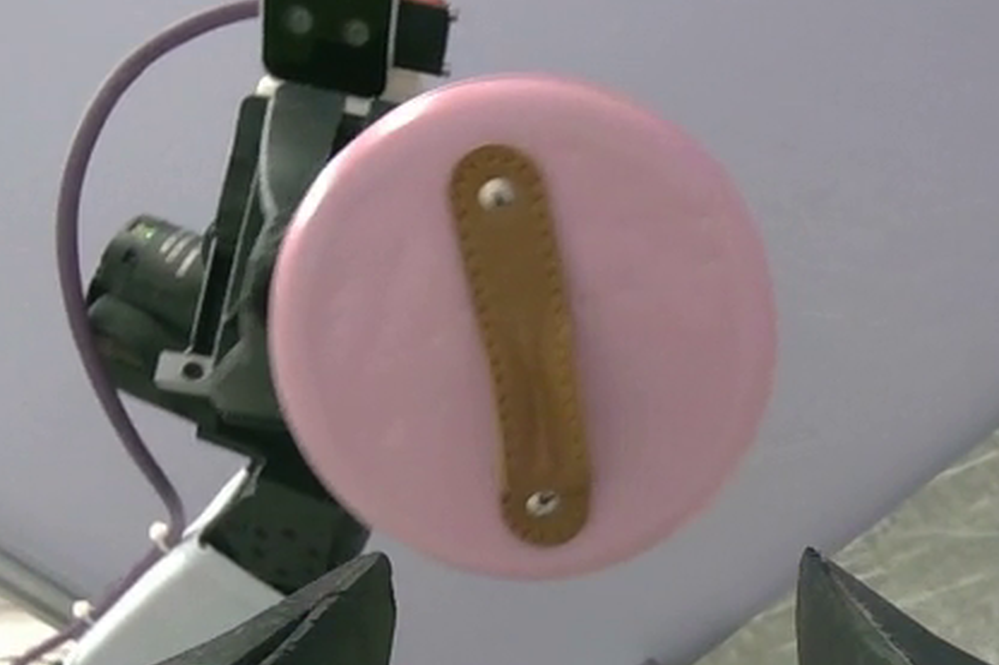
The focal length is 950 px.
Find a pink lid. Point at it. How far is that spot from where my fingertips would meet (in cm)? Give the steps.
Where the fingertips would meet: pixel (588, 578), depth ≈ 14.9 cm
Pink lid: pixel (378, 358), depth ≈ 19.3 cm
Forward = object depth - fingertip depth = 19.3 - 14.9 = 4.4 cm
Right of the fingertips ≈ -4.5 cm
Down from the fingertips ≈ -3.9 cm
Distance = sqrt(forward^2 + right^2 + down^2) = sqrt(4.4^2 + (-4.5)^2 + (-3.9)^2) = 7.4 cm
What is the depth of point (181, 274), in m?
0.34
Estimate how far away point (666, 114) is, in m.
0.70
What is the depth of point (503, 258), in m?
0.18
